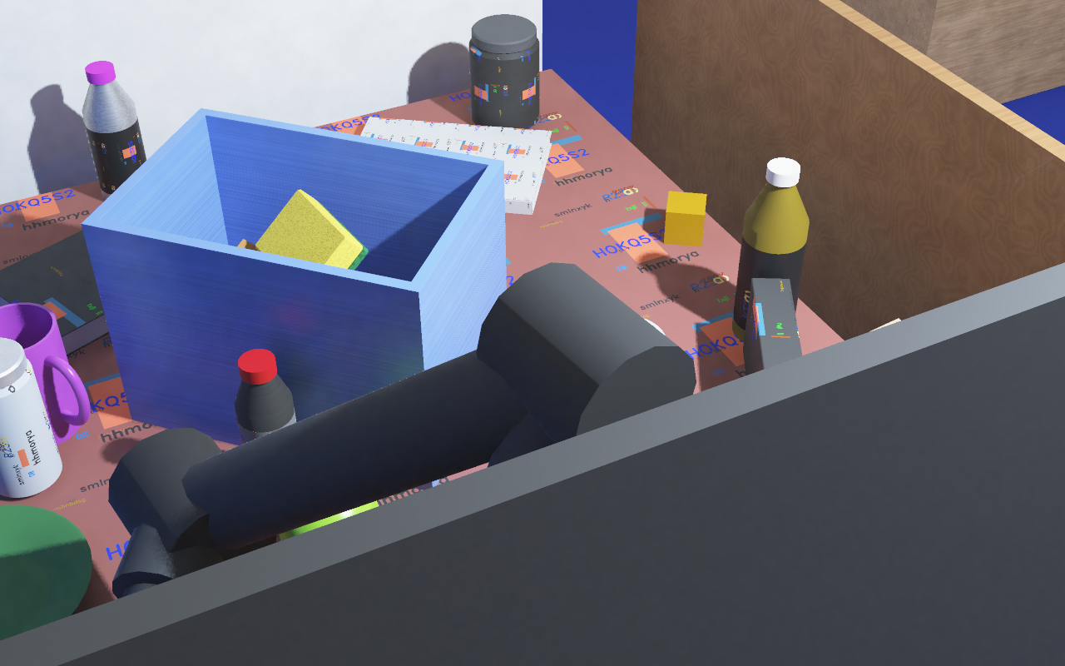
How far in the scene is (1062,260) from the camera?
1.227m

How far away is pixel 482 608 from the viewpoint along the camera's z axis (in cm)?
56.0

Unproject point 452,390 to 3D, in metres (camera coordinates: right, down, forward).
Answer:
(-0.047, 0.034, 0.793)

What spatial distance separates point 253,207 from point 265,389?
268 mm

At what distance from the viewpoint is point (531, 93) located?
63.92 inches

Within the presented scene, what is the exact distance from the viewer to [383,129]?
1625 millimetres

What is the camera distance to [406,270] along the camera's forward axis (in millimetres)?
1291

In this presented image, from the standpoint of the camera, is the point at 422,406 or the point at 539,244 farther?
the point at 539,244

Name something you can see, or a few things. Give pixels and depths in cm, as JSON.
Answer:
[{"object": "bottle", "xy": [111, 128], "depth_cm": 146.8}, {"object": "jar", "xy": [504, 72], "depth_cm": 158.9}]

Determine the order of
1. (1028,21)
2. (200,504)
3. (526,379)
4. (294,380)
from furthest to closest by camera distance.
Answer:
(1028,21), (294,380), (200,504), (526,379)

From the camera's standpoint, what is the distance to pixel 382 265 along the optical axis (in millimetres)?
1298

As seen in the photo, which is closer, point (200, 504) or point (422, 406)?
point (422, 406)

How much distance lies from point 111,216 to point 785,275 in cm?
61.1

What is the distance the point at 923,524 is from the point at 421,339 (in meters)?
0.488

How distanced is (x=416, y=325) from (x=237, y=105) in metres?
0.704

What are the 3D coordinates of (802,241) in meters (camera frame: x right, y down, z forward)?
(0.252, -0.086, 1.263)

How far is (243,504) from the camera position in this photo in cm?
89.5

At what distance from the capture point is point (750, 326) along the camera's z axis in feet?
4.168
